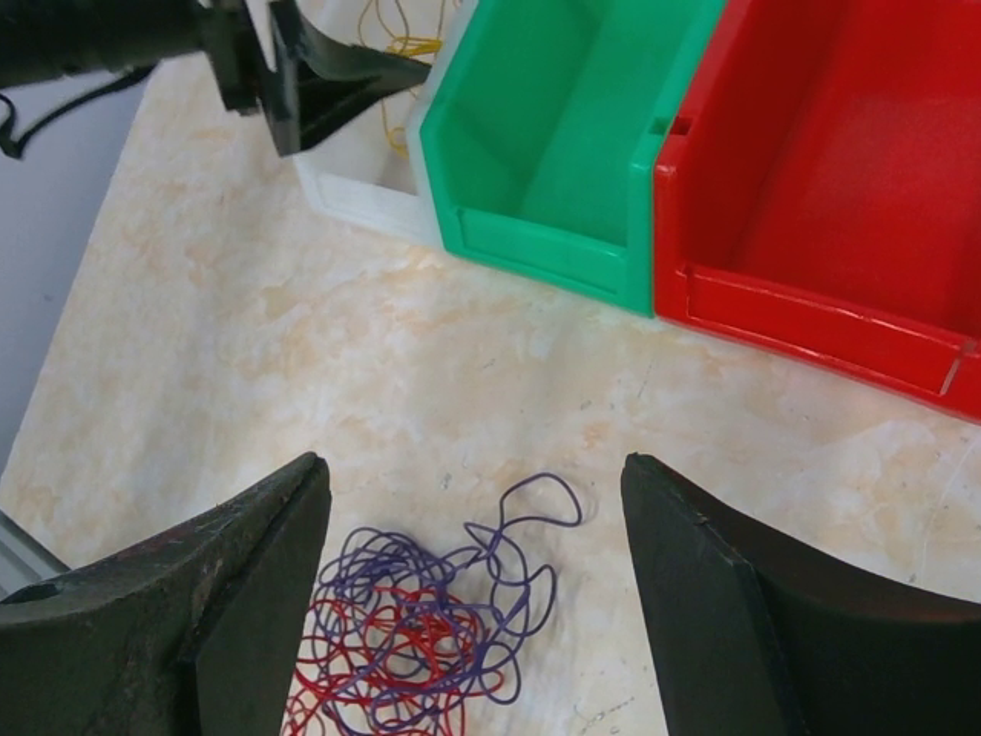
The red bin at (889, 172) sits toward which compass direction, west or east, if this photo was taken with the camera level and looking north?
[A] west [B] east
[B] east
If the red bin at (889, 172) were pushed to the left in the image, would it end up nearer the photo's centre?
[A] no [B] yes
[B] yes
